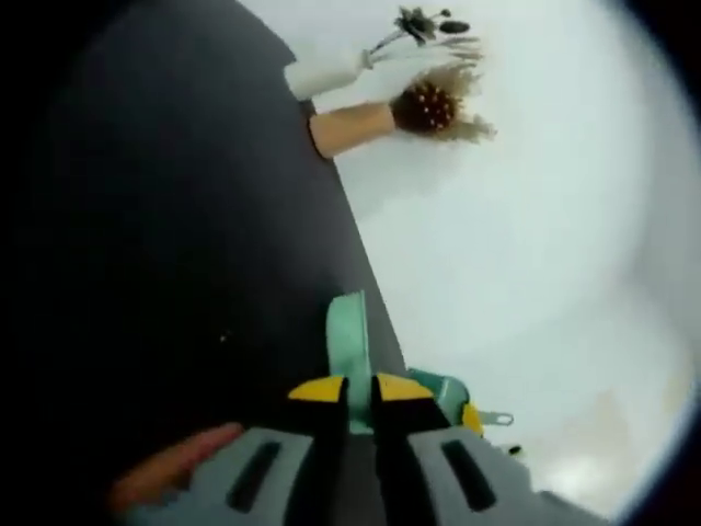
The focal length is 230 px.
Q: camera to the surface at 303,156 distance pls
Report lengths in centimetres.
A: 27.1 cm.
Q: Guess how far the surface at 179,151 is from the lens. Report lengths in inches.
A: 2.9 in.
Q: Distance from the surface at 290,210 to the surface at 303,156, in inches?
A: 4.6 in.
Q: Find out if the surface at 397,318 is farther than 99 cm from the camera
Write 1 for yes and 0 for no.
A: 0
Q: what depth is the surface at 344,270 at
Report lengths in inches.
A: 13.5 in.
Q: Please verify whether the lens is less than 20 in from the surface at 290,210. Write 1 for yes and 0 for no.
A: 1
